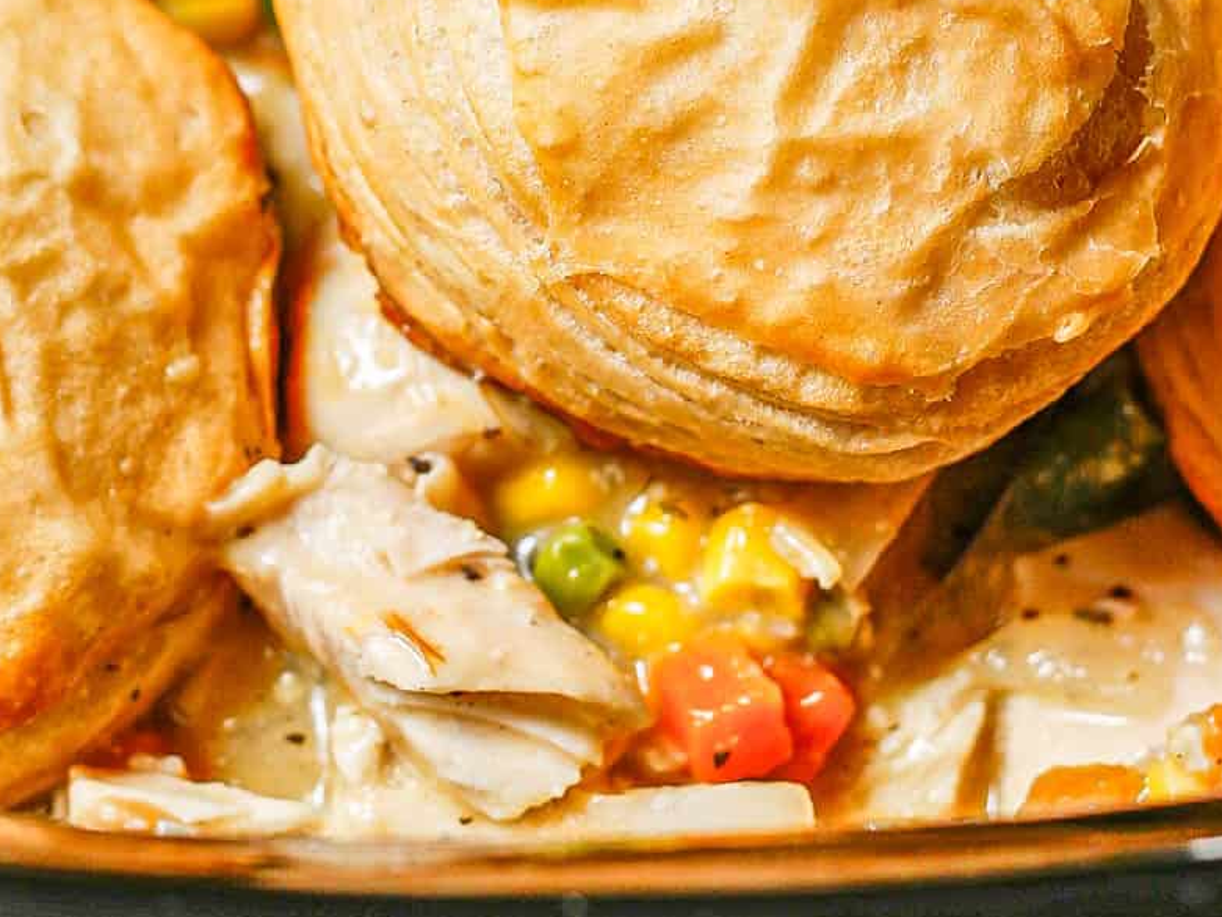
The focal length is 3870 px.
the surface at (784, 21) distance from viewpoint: 30.6 centimetres.
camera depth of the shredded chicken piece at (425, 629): 33.6 centimetres.
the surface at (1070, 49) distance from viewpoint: 30.9 centimetres.
